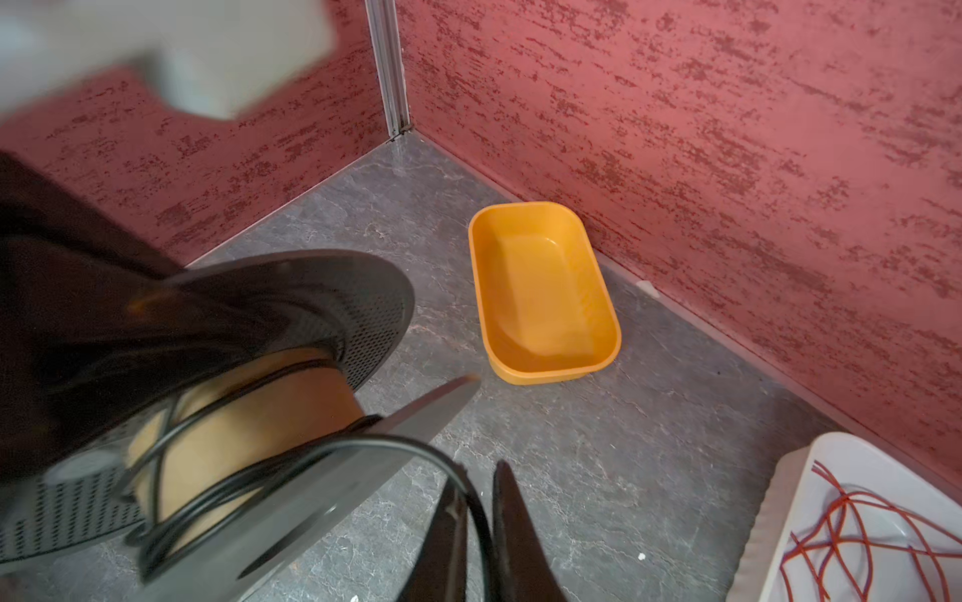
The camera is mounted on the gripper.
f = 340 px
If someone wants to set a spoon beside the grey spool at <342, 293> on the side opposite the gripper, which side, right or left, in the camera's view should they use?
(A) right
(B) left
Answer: B
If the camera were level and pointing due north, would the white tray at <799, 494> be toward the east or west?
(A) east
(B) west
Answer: A
